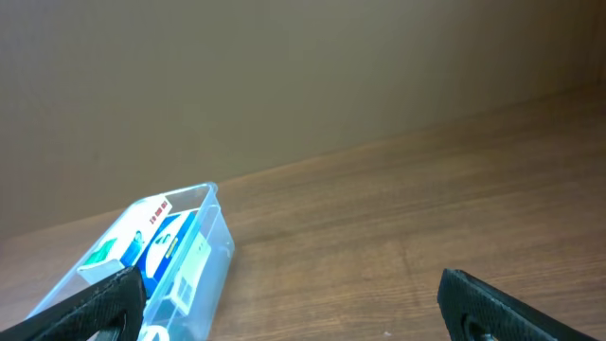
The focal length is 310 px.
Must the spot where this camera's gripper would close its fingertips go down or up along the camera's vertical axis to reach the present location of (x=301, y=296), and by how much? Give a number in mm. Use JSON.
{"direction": "down", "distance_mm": 100}

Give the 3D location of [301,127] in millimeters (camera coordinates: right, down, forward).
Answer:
(3, -82, 599)

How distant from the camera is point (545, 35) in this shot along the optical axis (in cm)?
52.1

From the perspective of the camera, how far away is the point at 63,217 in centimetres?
69.7

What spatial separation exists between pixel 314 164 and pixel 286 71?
17.9 centimetres

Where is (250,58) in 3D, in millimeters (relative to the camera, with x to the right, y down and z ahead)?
(-88, -195, 540)

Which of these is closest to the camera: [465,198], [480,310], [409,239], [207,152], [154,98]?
[480,310]

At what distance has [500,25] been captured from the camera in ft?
1.686

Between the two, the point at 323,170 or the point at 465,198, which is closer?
the point at 465,198

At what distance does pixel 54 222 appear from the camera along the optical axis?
0.702 meters

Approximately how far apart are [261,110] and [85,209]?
471 mm

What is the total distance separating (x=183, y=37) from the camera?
52.4 cm

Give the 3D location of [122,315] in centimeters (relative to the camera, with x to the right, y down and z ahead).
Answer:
(-4.8, 3.9, 8.2)

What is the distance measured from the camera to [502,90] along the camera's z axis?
1.856 ft

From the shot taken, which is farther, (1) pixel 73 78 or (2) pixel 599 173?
(1) pixel 73 78

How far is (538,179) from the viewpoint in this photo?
1.234 feet

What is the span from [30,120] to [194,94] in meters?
0.332

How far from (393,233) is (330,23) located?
35.8 centimetres

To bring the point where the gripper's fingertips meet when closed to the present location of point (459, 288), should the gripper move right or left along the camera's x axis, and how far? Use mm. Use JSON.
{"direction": "right", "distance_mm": 45}

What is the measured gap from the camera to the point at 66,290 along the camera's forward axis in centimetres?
30.4

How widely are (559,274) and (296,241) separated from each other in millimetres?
271

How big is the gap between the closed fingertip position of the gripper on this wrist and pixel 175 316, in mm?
219

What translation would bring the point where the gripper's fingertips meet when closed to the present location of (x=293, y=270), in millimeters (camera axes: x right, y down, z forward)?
(-8, 85, 268)

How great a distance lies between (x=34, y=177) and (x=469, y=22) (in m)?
0.903

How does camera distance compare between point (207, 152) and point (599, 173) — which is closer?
point (599, 173)

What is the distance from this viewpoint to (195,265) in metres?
0.313

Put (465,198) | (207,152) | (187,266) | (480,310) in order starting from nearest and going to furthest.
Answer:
(480,310), (187,266), (465,198), (207,152)
